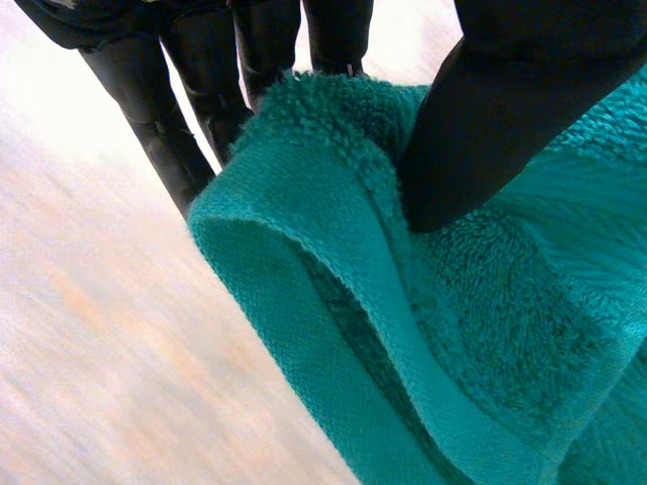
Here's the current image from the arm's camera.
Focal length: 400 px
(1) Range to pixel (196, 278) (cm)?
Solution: 50.5cm
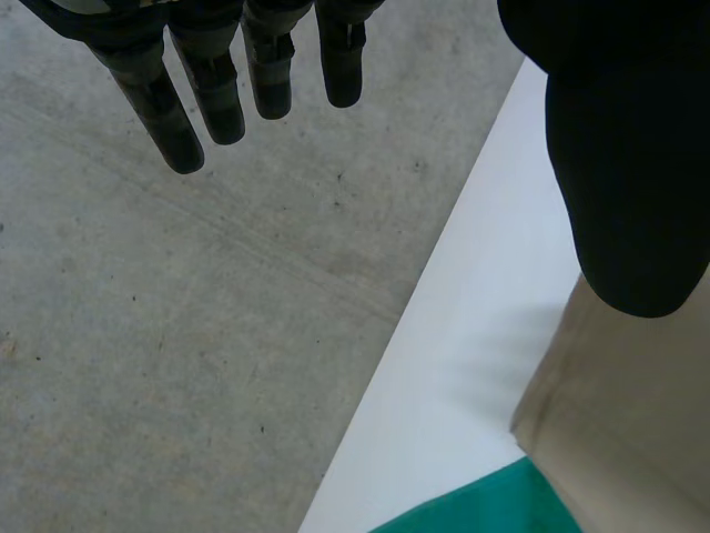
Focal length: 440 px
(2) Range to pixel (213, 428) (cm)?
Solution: 54.2cm
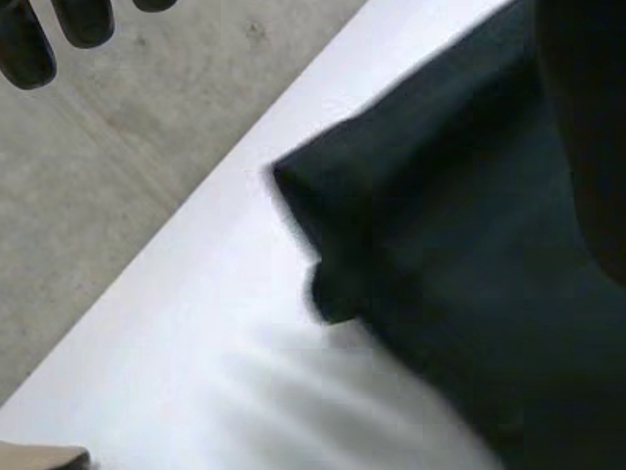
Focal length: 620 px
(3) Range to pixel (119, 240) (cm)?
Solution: 64.4cm
